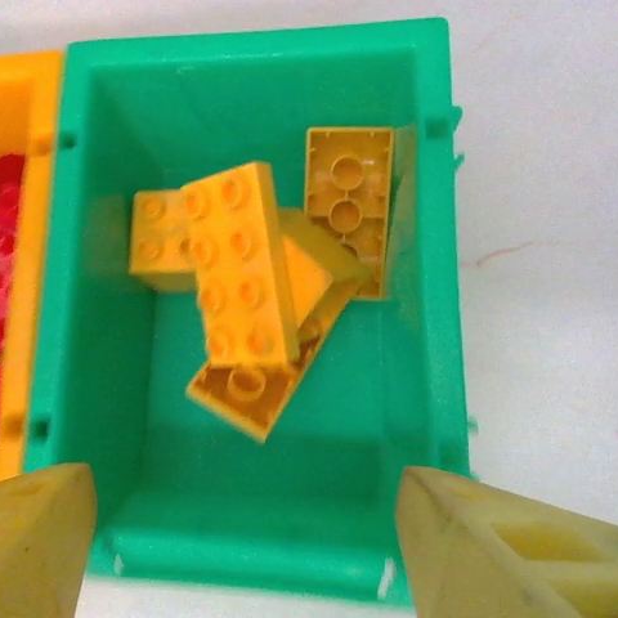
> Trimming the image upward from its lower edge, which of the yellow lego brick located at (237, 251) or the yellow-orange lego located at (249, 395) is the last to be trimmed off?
the yellow lego brick
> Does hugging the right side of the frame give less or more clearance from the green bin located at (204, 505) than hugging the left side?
more
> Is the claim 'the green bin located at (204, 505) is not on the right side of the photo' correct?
yes
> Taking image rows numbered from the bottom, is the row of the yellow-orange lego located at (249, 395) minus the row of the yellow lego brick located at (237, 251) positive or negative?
negative
